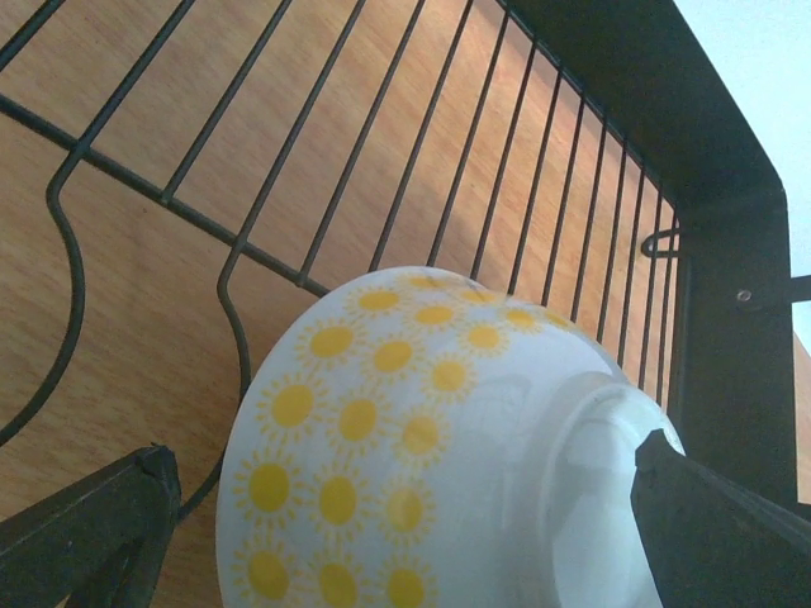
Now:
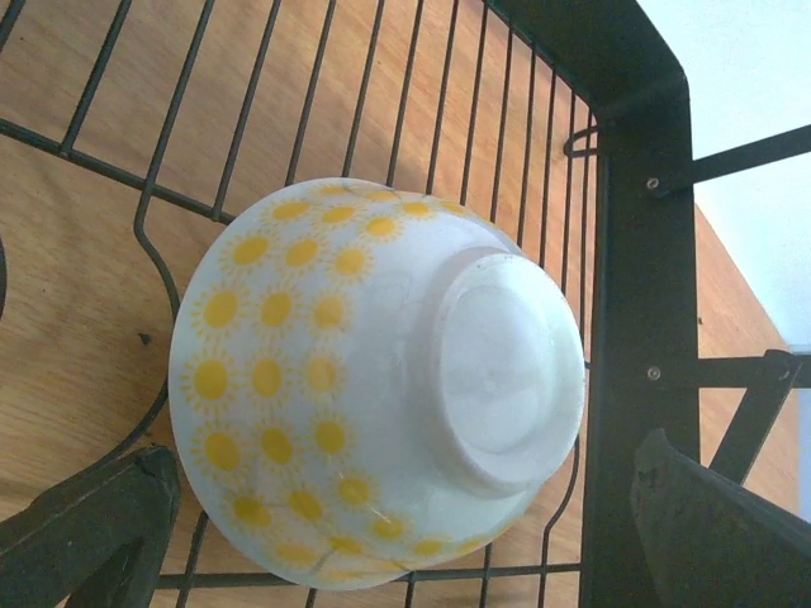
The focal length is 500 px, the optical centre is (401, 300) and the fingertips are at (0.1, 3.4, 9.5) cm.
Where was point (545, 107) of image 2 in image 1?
[630, 211]
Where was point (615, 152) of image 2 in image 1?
[698, 257]
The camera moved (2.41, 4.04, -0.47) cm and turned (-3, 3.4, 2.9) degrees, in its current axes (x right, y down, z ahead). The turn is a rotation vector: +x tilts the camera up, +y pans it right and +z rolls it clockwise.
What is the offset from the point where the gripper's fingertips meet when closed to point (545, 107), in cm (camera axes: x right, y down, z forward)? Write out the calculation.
In image 1: (630, 211)
Lens distortion: small
Corrected for the turn = (630, 211) rotated by (3, -3.4, -2.9) degrees = (592, 176)
Shift in y = 176 - 107 = 69 px
Pixels from centre = 176 - 300 = -124 px
Depth = (focal length * move down - pixels from centre * move ahead) / shift = (500 * 4.04 - (-124) * (-0.47)) / 69 = (2020 - 58.28) / 69 = 1961.72 / 69 = 28.4 cm
Right of the camera = (x - centre x) * depth / focal length = (545 - 401) * 28.4 / 500 = 8.2 cm
Down from the camera = (y - centre y) * depth / focal length = (107 - 300) * 28.4 / 500 = -11.0 cm
Offset = (right, down, depth) - fingertips = (8.2, -11.0, 28.4) - (0.1, 3.4, 9.5) = (8.1, -14.4, 18.9) cm
Would closing now pinch that exact spot? no
